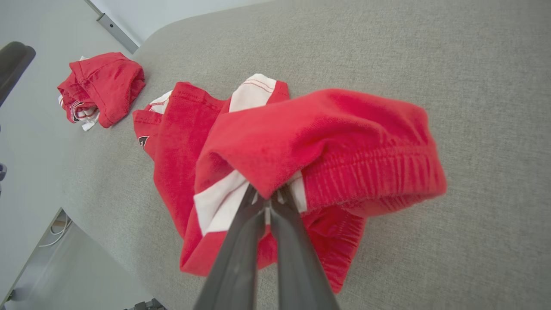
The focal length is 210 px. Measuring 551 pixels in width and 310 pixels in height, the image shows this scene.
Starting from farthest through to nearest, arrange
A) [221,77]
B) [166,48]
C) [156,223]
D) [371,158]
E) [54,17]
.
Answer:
[54,17], [166,48], [221,77], [156,223], [371,158]

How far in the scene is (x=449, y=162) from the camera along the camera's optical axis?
0.465ft

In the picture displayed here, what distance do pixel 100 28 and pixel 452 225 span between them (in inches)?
45.23

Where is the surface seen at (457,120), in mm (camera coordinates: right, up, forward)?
(135, 25, 151)

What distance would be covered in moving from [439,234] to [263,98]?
17.2 cm

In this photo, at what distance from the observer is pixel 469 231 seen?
0.409 ft

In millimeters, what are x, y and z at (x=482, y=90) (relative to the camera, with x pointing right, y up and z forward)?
(158, 48, 153)

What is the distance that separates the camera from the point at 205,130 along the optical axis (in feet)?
0.70

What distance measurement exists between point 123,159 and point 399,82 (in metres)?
0.35

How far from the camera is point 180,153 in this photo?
194 millimetres

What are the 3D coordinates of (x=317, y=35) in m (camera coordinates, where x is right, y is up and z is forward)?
(0.051, 0.141, 0.250)

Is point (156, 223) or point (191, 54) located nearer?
point (156, 223)

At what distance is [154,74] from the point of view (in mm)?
365

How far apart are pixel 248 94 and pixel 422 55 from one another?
16.3 centimetres

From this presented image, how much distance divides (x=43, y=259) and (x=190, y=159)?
1.15m

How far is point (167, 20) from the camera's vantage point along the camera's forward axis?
28.54 inches

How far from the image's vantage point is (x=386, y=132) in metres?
0.08

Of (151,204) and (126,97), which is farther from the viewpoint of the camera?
(126,97)

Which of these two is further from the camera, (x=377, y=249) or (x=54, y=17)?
(x=54, y=17)

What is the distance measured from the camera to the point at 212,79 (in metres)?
0.28

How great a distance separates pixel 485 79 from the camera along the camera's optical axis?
0.511 feet

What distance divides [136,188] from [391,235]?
281 mm

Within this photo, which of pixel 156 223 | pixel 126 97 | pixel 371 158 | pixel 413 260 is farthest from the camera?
pixel 126 97
